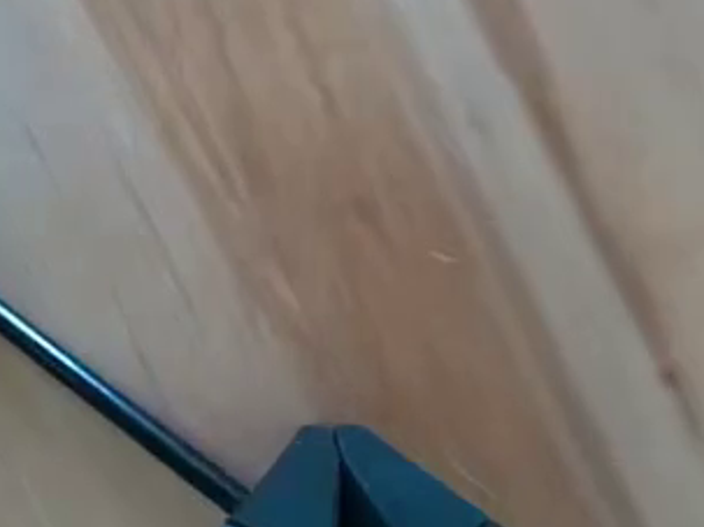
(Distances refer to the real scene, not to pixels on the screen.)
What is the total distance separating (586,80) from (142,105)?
0.191 ft

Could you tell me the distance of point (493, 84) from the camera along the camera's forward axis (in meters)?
0.096

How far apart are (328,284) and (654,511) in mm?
54

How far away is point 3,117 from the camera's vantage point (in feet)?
0.363

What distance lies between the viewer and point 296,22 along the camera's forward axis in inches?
3.90

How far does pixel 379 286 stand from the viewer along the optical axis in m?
0.105

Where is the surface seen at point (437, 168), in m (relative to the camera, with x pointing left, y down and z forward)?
(-0.011, -0.012, 0.100)

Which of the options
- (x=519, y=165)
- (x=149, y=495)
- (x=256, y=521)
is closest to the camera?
(x=256, y=521)

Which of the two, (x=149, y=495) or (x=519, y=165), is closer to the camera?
(x=519, y=165)

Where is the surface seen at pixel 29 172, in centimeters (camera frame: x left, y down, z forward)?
(4.9, -1.4, 11.2)

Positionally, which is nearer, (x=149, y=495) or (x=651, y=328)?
(x=651, y=328)

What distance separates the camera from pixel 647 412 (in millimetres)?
101

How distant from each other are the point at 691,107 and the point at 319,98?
0.044 metres

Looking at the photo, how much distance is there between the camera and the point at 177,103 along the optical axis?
105 millimetres

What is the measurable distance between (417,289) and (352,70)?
30 mm

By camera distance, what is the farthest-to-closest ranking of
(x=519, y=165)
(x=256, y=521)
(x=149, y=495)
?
(x=149, y=495) → (x=519, y=165) → (x=256, y=521)

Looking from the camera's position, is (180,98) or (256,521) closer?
(256,521)

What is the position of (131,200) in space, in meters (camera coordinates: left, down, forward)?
(0.033, -0.009, 0.110)

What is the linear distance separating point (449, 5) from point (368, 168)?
2.2 centimetres

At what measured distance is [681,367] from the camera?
0.099m

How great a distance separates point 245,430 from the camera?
0.375 ft

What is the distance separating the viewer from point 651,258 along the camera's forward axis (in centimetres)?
9.7

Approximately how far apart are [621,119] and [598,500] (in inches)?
2.00
